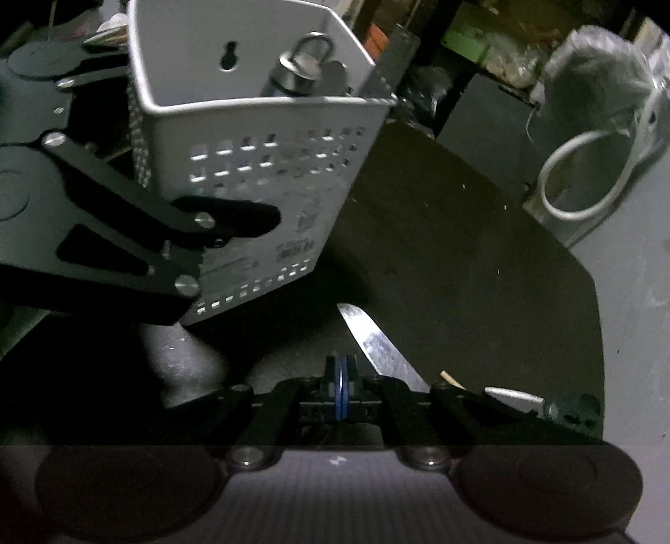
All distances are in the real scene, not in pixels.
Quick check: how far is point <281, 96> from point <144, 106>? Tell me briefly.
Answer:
Going straight from point <281, 96> to point <144, 106> covers 5.7 cm.
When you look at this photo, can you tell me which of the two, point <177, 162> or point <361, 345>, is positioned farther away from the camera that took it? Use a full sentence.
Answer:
Seen from the camera, of point <177, 162> and point <361, 345> the further one is point <361, 345>.
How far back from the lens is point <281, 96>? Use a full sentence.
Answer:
In this image, the depth of point <281, 96> is roughly 11.2 cm.
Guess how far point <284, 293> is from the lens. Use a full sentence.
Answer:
From where the picture was taken, point <284, 293> is about 23.9 cm away.
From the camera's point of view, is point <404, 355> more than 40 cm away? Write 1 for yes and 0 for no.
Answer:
0
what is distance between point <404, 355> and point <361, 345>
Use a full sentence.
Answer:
Point <361, 345> lies at a distance from point <404, 355> of about 3.8 cm.
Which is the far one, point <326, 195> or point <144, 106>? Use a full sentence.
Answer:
Depth comparison of point <326, 195> and point <144, 106>: the farther is point <326, 195>.
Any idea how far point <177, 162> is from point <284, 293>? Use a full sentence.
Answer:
A straight line from point <177, 162> to point <284, 293> would be 15.0 cm long.
